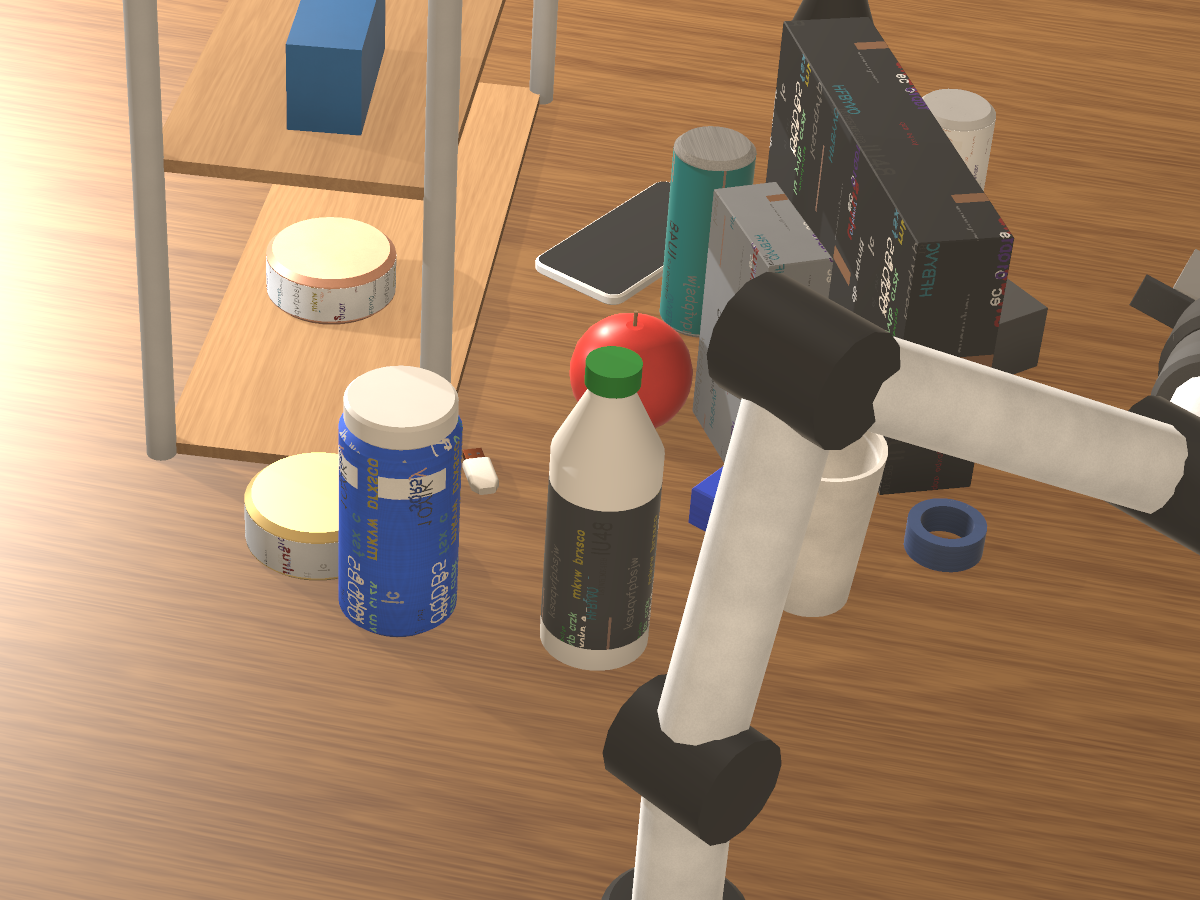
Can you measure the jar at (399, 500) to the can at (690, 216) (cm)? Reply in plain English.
Around 37 centimetres.
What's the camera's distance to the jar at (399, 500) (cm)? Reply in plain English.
Its depth is about 141 centimetres.
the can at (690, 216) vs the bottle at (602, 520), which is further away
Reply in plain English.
That's the can.
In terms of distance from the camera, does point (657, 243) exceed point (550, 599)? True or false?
True
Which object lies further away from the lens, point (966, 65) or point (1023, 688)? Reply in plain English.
Looks like point (966, 65).
